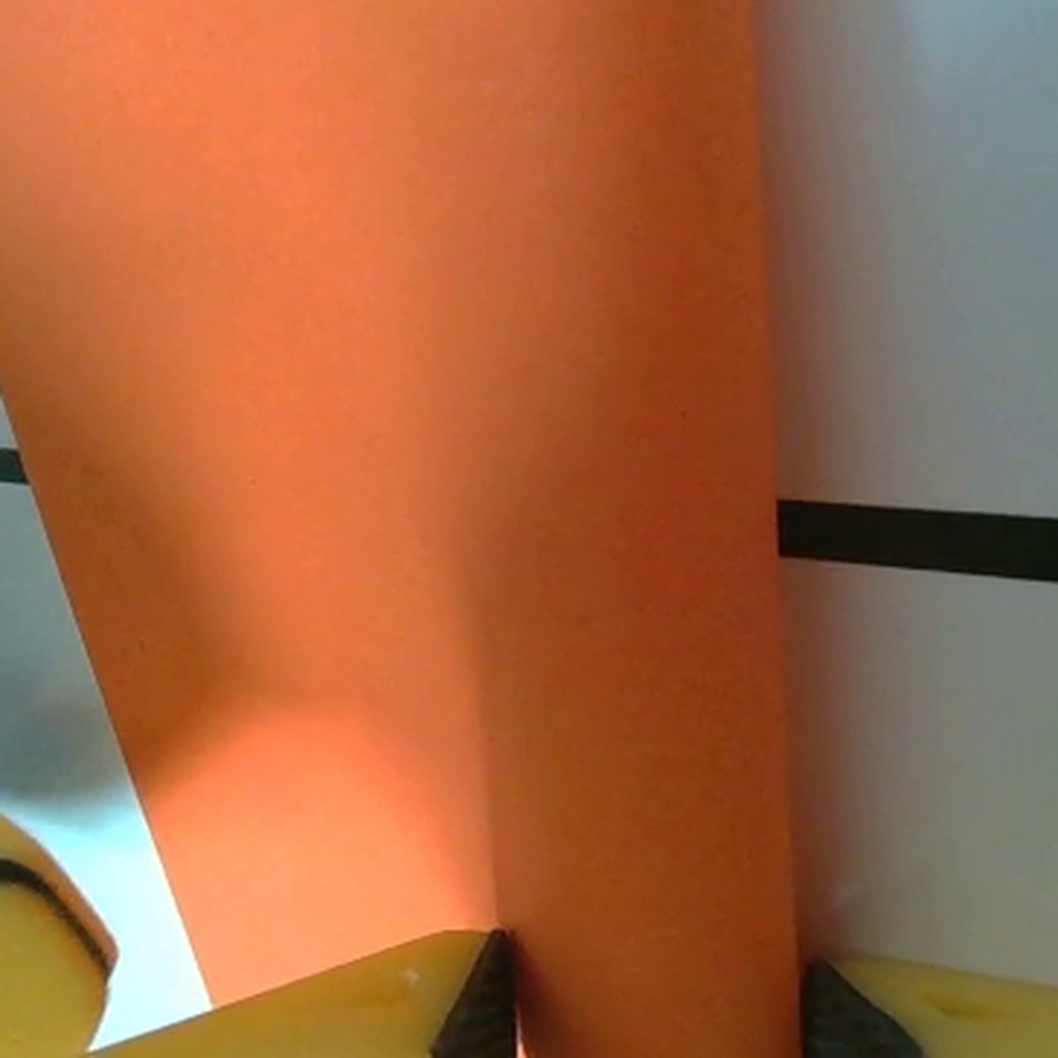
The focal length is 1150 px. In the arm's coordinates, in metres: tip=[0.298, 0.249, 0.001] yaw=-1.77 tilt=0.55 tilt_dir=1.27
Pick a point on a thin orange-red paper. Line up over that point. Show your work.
Thin orange-red paper: pixel (344, 161)
Spot straight below the gripper: (687, 982)
Error right in the image ≈ -0.018 m
Error up in the image ≈ 0.064 m
Image right, in the arm's axes = (cos(yaw), sin(yaw)) = (cos(-1.77), sin(-1.77)) = (-0.198, -0.980)
Image up, in the arm's axes = (-sin(yaw), cos(yaw)) = (0.980, -0.198)
Move = error right · image right + error up · image up = -0.018 · (-0.198, -0.980) + 0.064 · (0.980, -0.198) = (0.066, 0.005) m
New position = tip + move = (0.298, 0.249) + (0.066, 0.005) = (0.364, 0.254) m
Length of the move = √(0.066² + 0.005²) = 0.066 m
Lined up before moving (within 0.02 m)? 0.066 ≥ 0.02, so no
